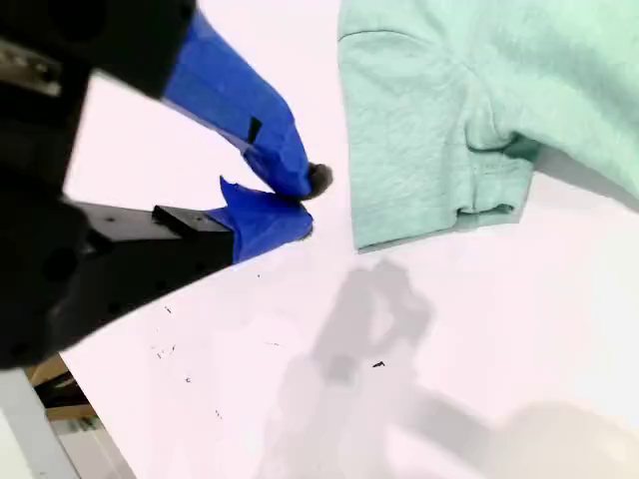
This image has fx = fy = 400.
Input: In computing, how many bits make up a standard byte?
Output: Eight
Input: For this image, determine the depth of the point at (399, 400).
Output: 14.7 centimetres
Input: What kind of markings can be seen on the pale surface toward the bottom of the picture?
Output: Small dark specks and scuffs
Input: Give the 3D distance separating pixel (519, 146) and the point at (399, 400).
Output: 9.9 centimetres
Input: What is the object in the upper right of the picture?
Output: A piece of clothing, likely a T-shirt
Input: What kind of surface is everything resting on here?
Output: A flat white surface
Input: Checking: how far is the tshirt at (449, 120) from my camera right now?
Output: 13.1 centimetres
